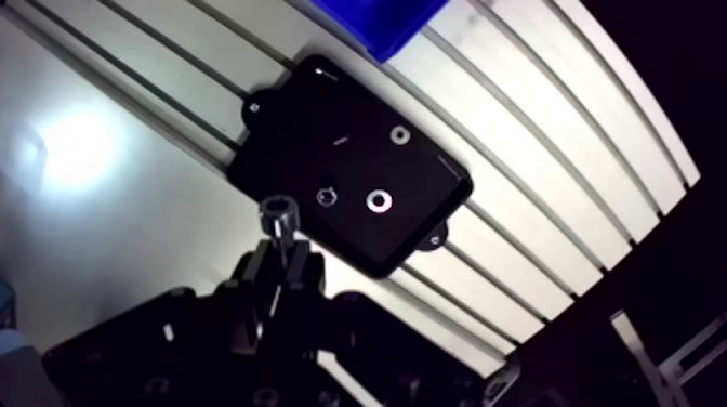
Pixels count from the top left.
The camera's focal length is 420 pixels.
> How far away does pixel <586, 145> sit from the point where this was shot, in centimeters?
The camera is 37.3 centimeters from pixel <586, 145>.
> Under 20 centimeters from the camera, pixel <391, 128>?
No
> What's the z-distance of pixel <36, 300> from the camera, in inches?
20.0 inches from the camera.
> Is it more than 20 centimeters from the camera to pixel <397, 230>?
Yes
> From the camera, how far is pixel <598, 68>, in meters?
Roughly 0.335 meters from the viewpoint.
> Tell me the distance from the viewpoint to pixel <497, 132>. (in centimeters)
That's 37.4 centimeters.
